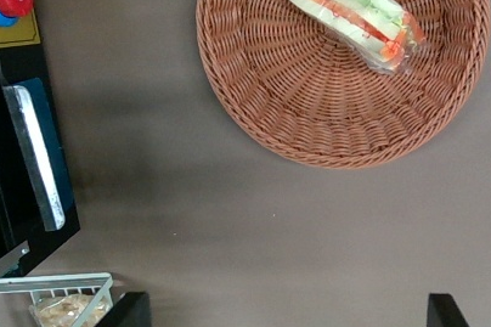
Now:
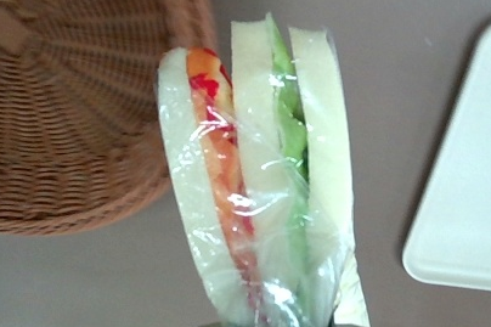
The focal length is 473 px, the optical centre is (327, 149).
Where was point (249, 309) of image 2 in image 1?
moved
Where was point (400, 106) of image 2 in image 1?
out of view
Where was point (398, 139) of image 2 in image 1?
out of view
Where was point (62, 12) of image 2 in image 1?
hidden
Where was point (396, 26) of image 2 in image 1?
out of view
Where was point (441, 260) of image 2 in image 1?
out of view
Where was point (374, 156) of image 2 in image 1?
out of view
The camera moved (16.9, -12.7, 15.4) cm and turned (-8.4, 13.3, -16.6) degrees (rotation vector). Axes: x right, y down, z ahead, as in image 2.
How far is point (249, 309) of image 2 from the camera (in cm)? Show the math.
In image 1: it moved, so can't triangulate
Depth by eye ≈ 11.3 cm
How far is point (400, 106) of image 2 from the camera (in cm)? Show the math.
In image 1: out of view, so can't triangulate
Depth by eye ≈ 38.8 cm
